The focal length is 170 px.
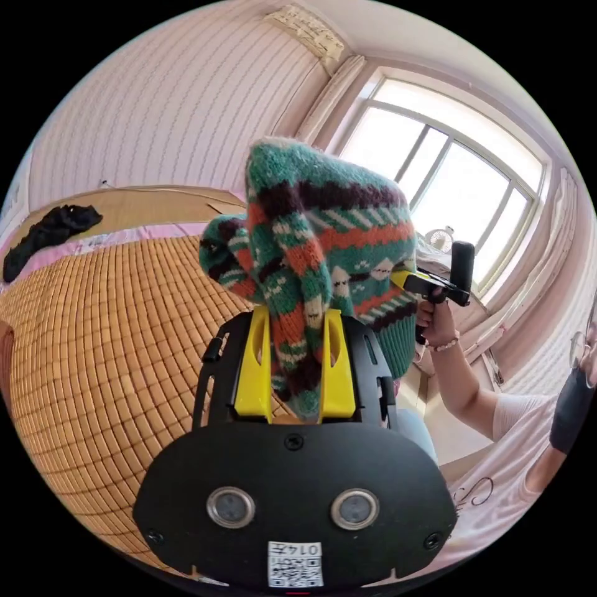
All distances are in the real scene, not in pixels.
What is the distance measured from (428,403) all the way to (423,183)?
213.0 centimetres

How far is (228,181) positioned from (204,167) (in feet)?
1.023

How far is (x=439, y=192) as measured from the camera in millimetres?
1163

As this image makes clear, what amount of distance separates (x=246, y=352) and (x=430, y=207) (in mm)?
2018

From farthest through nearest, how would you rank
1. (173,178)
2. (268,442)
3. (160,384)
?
1. (173,178)
2. (160,384)
3. (268,442)

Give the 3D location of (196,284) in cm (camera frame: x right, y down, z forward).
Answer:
(-29.5, -5.8, 44.3)

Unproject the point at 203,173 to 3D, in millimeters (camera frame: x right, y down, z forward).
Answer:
(-924, -1241, 1224)

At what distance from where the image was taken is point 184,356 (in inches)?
11.60

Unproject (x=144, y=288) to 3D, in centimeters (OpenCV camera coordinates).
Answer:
(-40.7, -4.4, 34.5)

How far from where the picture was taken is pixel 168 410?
211 mm

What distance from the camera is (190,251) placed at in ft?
1.757

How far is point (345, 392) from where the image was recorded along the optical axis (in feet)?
0.221

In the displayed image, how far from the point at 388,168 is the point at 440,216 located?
727mm

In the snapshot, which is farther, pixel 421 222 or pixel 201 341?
pixel 421 222

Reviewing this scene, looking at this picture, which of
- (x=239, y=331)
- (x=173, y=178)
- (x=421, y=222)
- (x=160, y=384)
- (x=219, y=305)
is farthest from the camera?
(x=421, y=222)

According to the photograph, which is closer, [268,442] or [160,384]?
[268,442]

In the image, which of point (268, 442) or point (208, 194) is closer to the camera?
point (268, 442)

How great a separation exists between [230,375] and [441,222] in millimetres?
2002

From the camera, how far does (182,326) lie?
0.337 meters

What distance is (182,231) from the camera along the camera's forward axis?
2.002ft

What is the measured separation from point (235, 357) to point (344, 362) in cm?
5.3

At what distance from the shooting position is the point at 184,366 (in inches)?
11.06

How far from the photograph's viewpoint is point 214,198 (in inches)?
42.92
